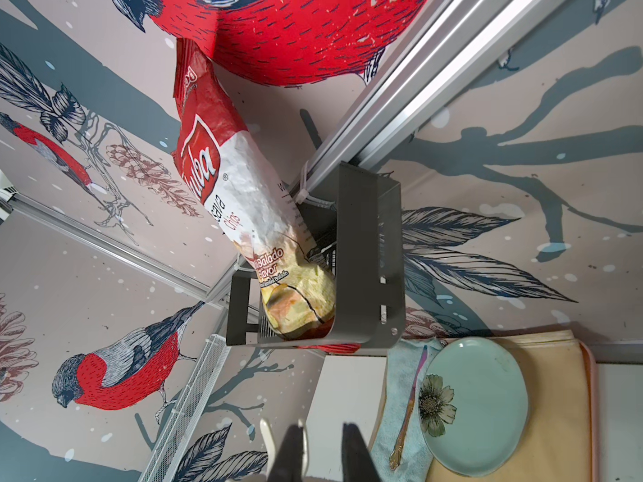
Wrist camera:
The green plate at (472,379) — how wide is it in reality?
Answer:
0.188 metres
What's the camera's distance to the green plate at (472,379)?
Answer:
0.502 metres
